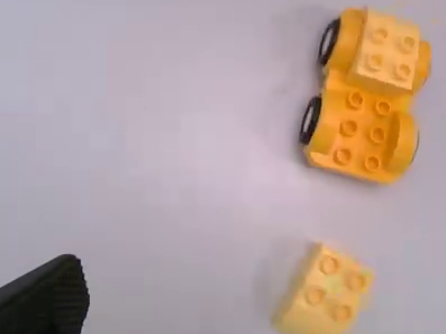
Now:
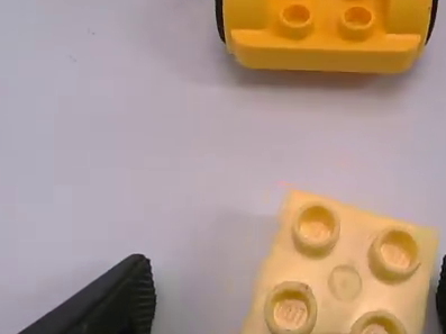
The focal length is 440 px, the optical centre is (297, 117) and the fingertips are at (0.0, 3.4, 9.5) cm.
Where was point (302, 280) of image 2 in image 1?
[323, 286]
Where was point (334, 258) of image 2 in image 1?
[334, 278]
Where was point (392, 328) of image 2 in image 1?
[348, 309]
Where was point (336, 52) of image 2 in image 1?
[358, 175]
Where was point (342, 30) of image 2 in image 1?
[363, 167]
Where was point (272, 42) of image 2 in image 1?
[329, 163]
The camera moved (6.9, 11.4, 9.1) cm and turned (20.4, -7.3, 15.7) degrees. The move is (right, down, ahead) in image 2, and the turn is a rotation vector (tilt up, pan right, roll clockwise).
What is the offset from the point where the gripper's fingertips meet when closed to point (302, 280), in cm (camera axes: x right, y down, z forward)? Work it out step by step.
In image 1: (323, 286)
Lens distortion: small
Without the rotation = (323, 286) rotated by (-20.4, 7.3, -15.7) degrees = (476, 483)
Disparity in y = 483 - 280 = 203 px
Pixels from centre = 483 - 117 = 366 px
Depth = (focal length · move down - pixels from centre · move ahead) / disparity = (440 · 11.4 - 366 · 9.1) / 203 = (5016 - 3330.6) / 203 = 1685.4 / 203 = 8.3 cm
Right of the camera = (x - centre x) · depth / focal length = (302 - 297) · 8.3 / 440 = 0.1 cm
Down from the camera = (y - centre y) · depth / focal length = (280 - 117) · 8.3 / 440 = 3.1 cm
Offset = (right, down, depth) - fingertips = (0.1, 3.1, 8.3) - (0.0, 3.4, 9.5) = (0.1, -0.3, -1.2) cm
Is that point where the fingertips would close? yes
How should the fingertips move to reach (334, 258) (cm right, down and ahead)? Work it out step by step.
In image 1: (334, 278)
Lens distortion: small
Without the rotation = (334, 278) rotated by (-20.4, 7.3, -15.7) degrees = (486, 468)
Disparity in y = 468 - 258 = 210 px
Pixels from centre = 468 - 117 = 351 px
Depth = (focal length · move down - pixels from centre · move ahead) / disparity = (440 · 11.4 - 351 · 9.1) / 210 = (5016 - 3194.1) / 210 = 1821.9 / 210 = 8.7 cm
Right of the camera = (x - centre x) · depth / focal length = (334 - 297) · 8.7 / 440 = 0.7 cm
Down from the camera = (y - centre y) · depth / focal length = (258 - 117) · 8.7 / 440 = 2.8 cm
Offset = (right, down, depth) - fingertips = (0.7, 2.8, 8.7) - (0.0, 3.4, 9.5) = (0.7, -0.6, -0.8) cm
Is that point where the fingertips would close? yes
